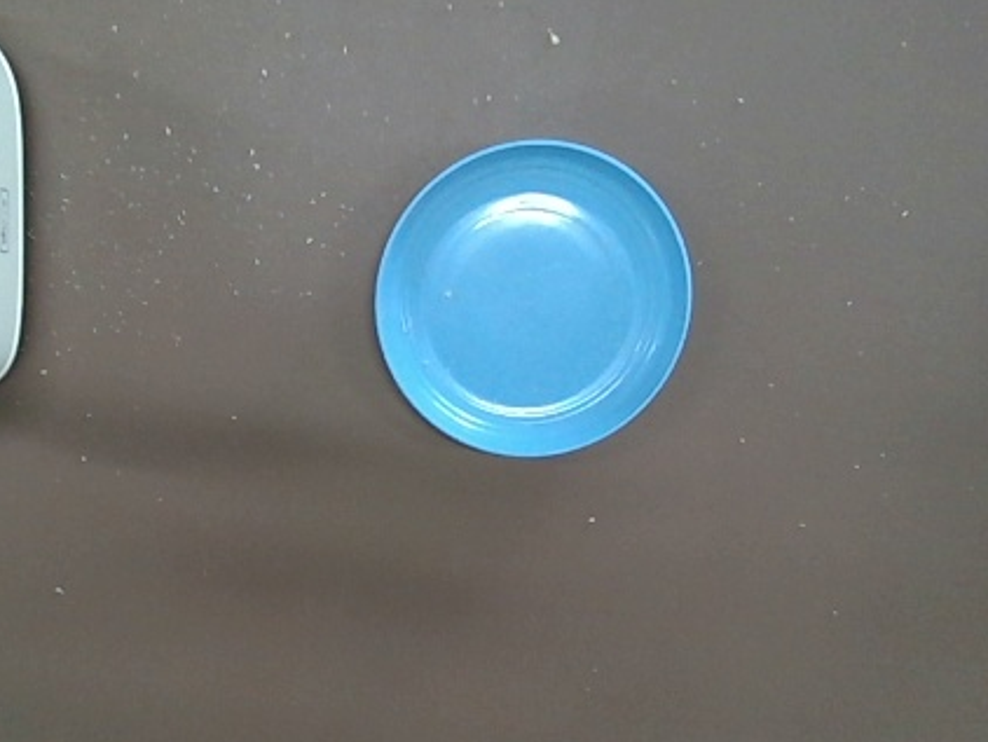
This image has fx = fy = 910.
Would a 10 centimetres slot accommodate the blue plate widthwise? nope
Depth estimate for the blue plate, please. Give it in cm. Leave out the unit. 58.2
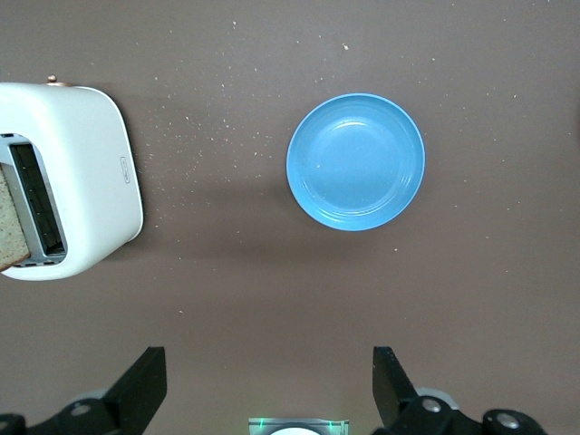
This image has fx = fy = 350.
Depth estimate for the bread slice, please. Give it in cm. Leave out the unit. 38.5
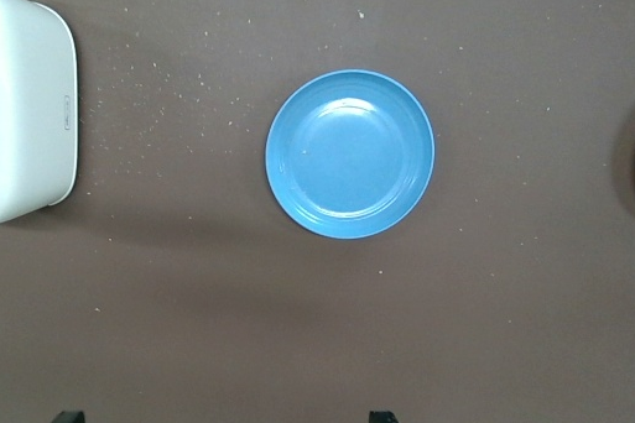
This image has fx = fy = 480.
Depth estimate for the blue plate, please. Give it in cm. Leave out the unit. 57.5
